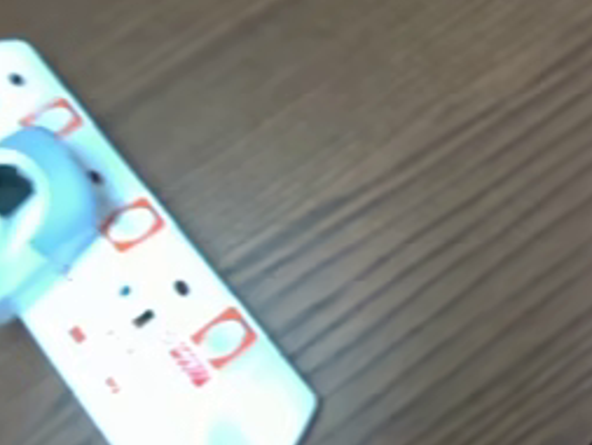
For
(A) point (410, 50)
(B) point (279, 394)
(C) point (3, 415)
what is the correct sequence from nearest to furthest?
1. (B) point (279, 394)
2. (C) point (3, 415)
3. (A) point (410, 50)

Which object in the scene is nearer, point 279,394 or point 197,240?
point 279,394

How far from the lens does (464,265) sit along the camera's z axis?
0.963 ft

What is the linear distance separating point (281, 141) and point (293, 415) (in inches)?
4.31

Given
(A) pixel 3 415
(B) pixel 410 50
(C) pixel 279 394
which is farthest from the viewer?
(B) pixel 410 50

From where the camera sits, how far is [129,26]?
0.32m

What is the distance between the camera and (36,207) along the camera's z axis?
243 mm

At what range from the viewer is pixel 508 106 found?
0.31 meters

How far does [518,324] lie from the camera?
28.8cm

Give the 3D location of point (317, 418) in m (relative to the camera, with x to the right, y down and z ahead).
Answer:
(0.007, 0.072, 0.282)

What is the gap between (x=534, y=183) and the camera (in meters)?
0.30

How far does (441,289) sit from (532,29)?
0.11 metres

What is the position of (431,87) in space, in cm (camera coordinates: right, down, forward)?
(5.4, -5.4, 31.1)

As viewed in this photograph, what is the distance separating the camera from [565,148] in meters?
0.30

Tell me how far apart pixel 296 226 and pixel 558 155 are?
105mm

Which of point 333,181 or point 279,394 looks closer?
point 279,394

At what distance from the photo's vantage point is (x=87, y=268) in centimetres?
27.1

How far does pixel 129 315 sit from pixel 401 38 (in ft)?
0.52

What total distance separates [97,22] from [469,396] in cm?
21.6

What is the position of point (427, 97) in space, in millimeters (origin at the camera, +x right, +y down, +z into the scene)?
(52, -50, 310)

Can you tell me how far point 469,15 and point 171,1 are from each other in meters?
0.13

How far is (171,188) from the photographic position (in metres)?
0.30

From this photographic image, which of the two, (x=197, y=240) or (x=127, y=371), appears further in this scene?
(x=197, y=240)
